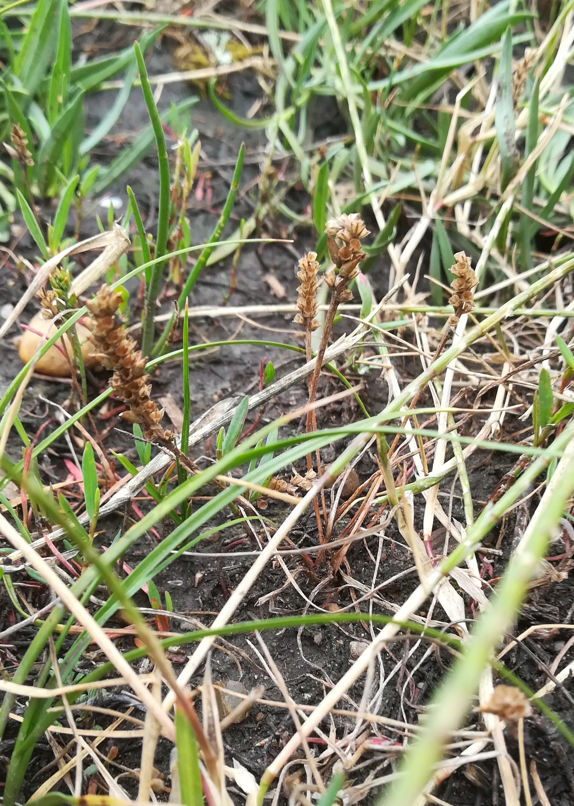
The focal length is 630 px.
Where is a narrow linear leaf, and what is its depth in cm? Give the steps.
Location: (505, 114)
Edge pixels: (504, 189), (509, 26)
Size in pixels = sqrt((509 - 504)**2 + (189 - 26)**2) = 163 px
Actual size ~ 3.5 cm
Depth = focal length * actual size / size in pixels = 630 * 3.5 / 163 = 13.5 cm
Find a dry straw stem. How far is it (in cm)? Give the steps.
Location: (451, 370)
Edge pixels: (425, 541), (512, 196)
Size in pixels = sqrt((512 - 425)**2 + (541 - 196)**2) = 356 px
Actual size ~ 6.1 cm
Depth = focal length * actual size / size in pixels = 630 * 6.1 / 356 = 10.8 cm
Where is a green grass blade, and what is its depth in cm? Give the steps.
Location: (163, 209)
Edge pixels: (136, 42), (151, 351)
Size in pixels = sqrt((151 - 136)**2 + (351 - 42)**2) = 309 px
Actual size ~ 5.5 cm
Depth = focal length * actual size / size in pixels = 630 * 5.5 / 309 = 11.2 cm
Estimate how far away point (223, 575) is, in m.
0.101
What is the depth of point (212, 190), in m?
0.171
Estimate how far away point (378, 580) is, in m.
0.099
